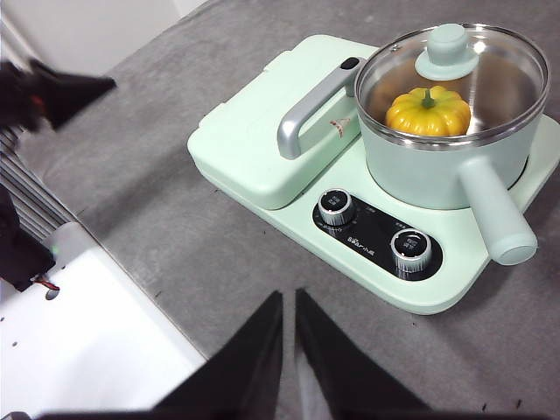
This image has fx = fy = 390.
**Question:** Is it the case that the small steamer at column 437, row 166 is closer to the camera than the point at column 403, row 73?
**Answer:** Yes.

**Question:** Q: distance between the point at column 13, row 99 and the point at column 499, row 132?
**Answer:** 0.45 metres.

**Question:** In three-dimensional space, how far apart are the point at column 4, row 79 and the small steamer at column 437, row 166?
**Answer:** 0.41 metres.

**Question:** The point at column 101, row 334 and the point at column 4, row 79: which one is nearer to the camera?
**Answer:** The point at column 4, row 79.

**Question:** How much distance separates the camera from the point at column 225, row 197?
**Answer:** 0.53 metres.

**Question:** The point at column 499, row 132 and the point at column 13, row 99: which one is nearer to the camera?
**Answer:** The point at column 499, row 132.

